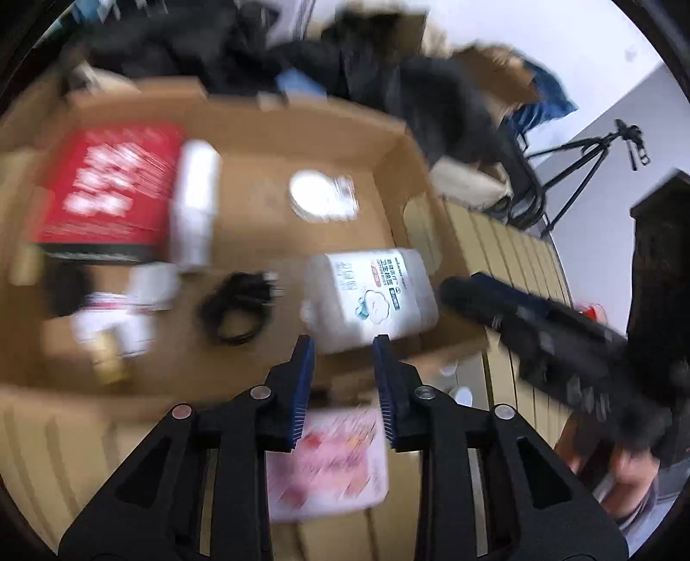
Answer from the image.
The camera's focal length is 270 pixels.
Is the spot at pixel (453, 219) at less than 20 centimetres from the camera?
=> No.
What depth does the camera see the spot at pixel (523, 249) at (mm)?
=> 420 millimetres.
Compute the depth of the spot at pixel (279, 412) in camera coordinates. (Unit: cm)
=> 7.2 centimetres.
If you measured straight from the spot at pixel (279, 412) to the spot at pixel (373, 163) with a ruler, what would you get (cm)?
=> 25.5 centimetres.
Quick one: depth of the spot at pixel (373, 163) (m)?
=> 0.264 metres.
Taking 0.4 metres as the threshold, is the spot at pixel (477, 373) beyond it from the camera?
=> No.
